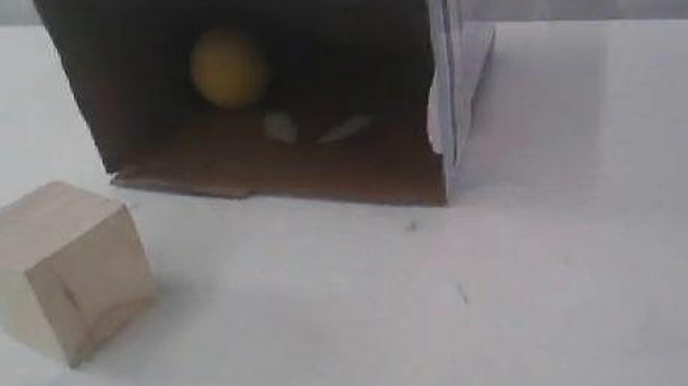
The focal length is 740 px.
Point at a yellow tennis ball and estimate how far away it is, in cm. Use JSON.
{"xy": [228, 59], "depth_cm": 55.5}
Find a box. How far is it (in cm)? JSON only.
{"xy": [376, 33], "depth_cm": 60.4}
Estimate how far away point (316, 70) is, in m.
0.626
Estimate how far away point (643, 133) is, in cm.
49.3
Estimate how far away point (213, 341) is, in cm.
38.0
